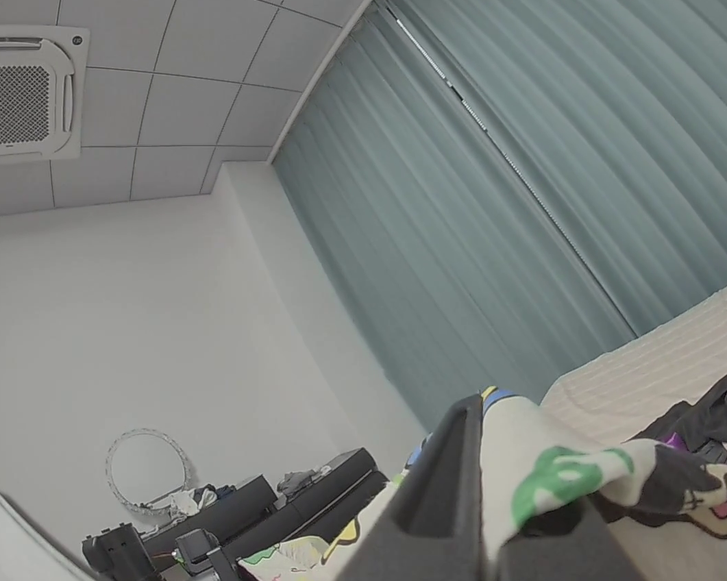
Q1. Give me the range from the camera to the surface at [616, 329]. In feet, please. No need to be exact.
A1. 5 feet.

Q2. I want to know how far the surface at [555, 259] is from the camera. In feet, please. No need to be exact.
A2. 5 feet.

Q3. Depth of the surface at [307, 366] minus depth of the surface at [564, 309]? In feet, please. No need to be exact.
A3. 3 feet.

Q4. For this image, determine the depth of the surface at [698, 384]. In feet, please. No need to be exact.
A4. 2 feet.

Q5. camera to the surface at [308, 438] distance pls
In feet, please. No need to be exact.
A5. 8 feet.

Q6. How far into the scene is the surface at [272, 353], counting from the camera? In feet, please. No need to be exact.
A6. 9 feet.

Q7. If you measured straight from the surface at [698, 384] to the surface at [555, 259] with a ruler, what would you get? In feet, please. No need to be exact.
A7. 3 feet.

